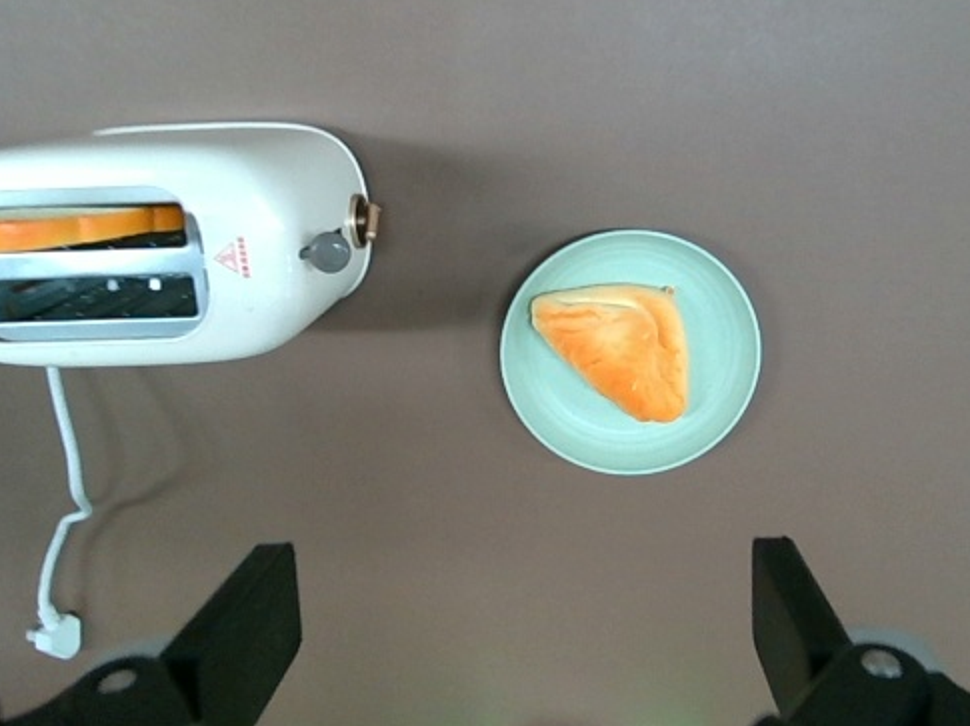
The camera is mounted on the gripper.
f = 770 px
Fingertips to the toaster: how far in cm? 33.2
